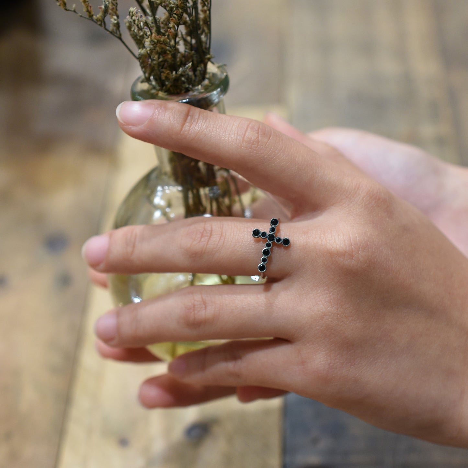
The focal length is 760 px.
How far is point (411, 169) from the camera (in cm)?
33.4
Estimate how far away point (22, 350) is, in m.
0.350
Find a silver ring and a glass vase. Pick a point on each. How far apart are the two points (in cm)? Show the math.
Silver ring: pixel (269, 243), depth ≈ 23.1 cm
Glass vase: pixel (184, 201), depth ≈ 26.6 cm
Difference in the image plane ≈ 3.2 cm
Depth difference = 26.6 - 23.1 = 3.5 cm
Distance = √(difference in the image plane² + depth difference²) = √(3.2² + 3.5²) = 4.7 cm
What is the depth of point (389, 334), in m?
0.244
